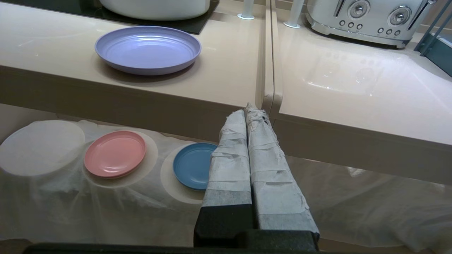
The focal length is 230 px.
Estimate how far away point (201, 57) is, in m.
0.492
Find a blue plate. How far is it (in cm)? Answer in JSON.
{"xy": [192, 165], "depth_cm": 79.0}
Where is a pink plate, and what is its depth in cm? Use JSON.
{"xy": [114, 153], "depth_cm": 79.0}
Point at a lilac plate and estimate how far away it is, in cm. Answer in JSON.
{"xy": [147, 48], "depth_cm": 49.1}
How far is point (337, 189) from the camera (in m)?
0.695
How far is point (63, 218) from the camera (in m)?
0.756
